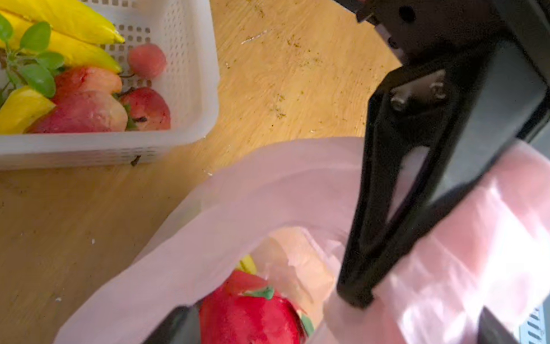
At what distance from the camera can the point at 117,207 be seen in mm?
389

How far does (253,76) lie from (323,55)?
0.127 meters

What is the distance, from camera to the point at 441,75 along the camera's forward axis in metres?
0.114

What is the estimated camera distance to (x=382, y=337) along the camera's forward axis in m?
0.094

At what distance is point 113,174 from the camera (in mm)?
400

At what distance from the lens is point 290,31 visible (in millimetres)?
563

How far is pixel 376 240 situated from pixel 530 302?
40 mm

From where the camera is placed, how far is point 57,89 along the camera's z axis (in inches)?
14.90

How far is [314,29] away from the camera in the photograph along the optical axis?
0.579m

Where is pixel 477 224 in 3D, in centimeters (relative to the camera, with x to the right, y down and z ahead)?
(5.0, 1.2, 8.9)

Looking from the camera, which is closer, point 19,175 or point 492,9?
point 492,9

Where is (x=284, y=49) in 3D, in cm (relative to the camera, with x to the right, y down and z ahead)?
(1.7, -17.0, 54.3)

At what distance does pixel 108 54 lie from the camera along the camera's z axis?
425 mm

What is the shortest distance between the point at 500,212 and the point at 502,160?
0.050 feet

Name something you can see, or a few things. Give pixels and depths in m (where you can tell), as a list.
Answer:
- dragon fruit (245, 330)
- strap (499, 231): 0.088 m

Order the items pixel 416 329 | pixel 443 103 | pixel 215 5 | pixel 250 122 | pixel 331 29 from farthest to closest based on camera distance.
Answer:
pixel 331 29 → pixel 215 5 → pixel 250 122 → pixel 443 103 → pixel 416 329

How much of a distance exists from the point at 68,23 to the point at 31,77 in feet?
0.207
